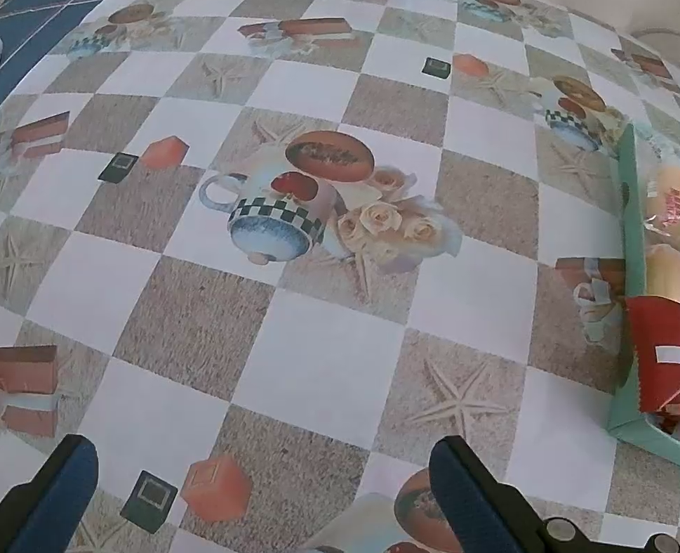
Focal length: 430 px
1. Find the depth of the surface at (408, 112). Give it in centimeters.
~27.6 cm
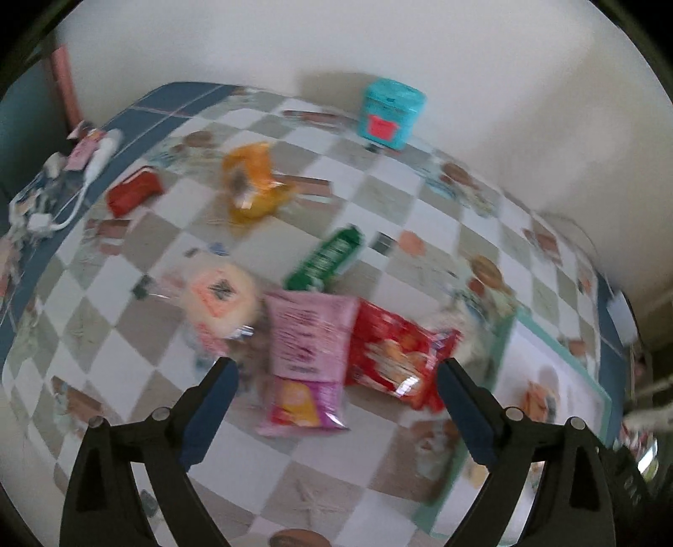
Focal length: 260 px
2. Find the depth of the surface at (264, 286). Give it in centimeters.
~21.9 cm
